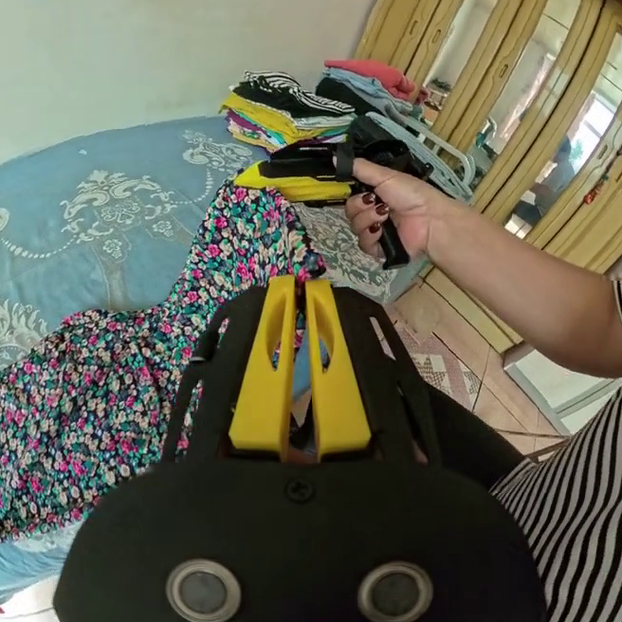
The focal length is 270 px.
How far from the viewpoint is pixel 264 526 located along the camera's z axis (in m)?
0.044

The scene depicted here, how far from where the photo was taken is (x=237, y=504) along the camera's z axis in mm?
47

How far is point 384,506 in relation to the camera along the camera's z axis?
0.156 feet

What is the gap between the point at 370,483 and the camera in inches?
2.04

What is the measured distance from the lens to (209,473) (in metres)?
0.052

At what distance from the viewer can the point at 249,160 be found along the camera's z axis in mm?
999

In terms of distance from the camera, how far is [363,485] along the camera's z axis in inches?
2.02

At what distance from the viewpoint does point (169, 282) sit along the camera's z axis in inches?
22.63

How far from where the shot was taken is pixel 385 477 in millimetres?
53
